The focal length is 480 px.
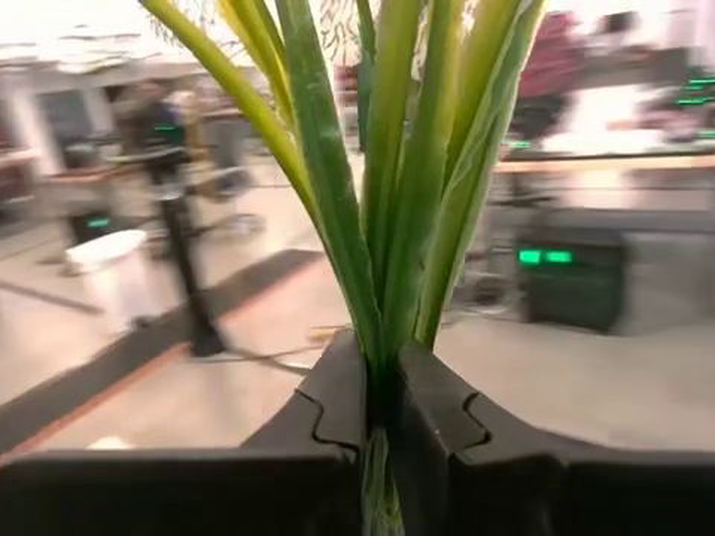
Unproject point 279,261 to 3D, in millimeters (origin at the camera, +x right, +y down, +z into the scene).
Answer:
(-703, -60, 4272)

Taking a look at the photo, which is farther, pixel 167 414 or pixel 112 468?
pixel 167 414

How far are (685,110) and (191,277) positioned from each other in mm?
2788

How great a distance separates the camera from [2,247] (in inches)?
182.48

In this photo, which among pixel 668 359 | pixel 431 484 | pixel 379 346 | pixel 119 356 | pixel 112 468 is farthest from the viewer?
pixel 119 356

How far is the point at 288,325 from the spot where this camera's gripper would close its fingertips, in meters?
3.11

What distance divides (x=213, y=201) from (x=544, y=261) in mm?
3504

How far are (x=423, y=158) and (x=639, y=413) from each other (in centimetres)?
230.7

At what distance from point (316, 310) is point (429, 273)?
321.8cm

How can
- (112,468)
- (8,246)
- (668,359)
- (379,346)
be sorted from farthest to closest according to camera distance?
(8,246)
(668,359)
(379,346)
(112,468)

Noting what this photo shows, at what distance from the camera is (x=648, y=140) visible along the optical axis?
2.56m

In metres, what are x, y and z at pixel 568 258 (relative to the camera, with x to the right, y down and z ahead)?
(1.094, -0.051, 2.584)

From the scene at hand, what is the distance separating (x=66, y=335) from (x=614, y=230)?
11.879 feet

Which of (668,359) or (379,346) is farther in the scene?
(668,359)

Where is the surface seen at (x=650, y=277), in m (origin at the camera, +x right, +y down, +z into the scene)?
(1.542, 0.051, 2.635)

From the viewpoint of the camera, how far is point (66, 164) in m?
4.53

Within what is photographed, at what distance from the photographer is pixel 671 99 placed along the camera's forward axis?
8.682 ft

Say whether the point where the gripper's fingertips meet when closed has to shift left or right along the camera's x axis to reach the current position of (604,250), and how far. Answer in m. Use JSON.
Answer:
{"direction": "right", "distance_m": 1.222}

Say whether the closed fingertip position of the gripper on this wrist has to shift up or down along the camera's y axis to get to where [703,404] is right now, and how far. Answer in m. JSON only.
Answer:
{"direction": "down", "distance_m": 0.532}

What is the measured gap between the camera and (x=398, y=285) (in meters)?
0.10

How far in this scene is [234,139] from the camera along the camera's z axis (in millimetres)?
5050

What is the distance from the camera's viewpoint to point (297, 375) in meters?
2.60

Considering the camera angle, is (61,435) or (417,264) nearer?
(417,264)

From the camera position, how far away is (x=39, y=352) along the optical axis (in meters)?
3.21

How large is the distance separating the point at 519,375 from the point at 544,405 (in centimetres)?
23.8

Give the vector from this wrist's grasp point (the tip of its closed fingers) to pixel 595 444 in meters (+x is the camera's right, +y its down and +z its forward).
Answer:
(0.898, 0.653, 1.770)

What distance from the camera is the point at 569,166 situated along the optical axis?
8.187ft
